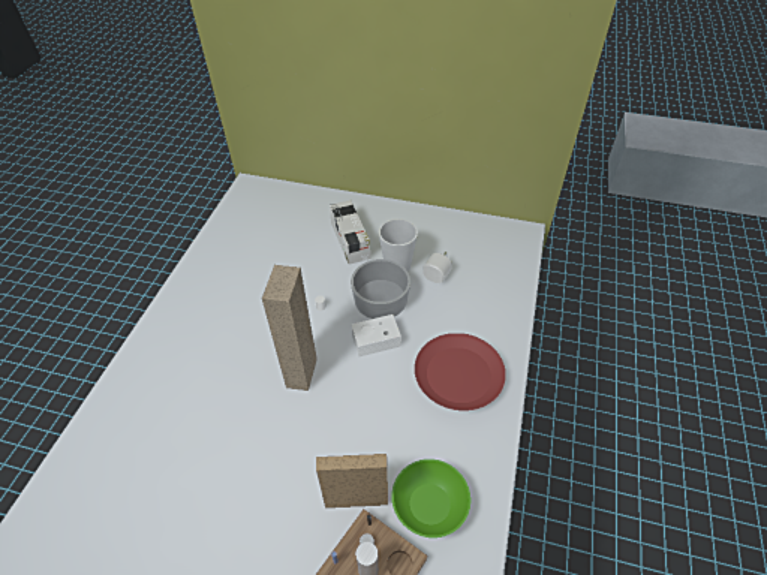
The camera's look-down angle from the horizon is 50°.
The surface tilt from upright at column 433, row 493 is 89°.
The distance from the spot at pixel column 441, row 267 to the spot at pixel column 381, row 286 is 111 millimeters.
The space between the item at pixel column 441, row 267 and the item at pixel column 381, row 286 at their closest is 40 millimeters.
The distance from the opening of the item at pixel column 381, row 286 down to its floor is 45 millimeters.
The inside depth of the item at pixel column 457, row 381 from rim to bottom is 13 millimeters.
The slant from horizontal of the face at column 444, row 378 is 0°.
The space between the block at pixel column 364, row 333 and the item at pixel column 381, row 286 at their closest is 11 millimeters.
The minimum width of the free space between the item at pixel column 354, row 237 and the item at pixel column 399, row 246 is 23 millimeters.
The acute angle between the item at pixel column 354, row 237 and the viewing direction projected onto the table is 19°.
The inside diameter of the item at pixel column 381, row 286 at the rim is 91 millimeters.
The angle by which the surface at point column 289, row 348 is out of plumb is 0°.
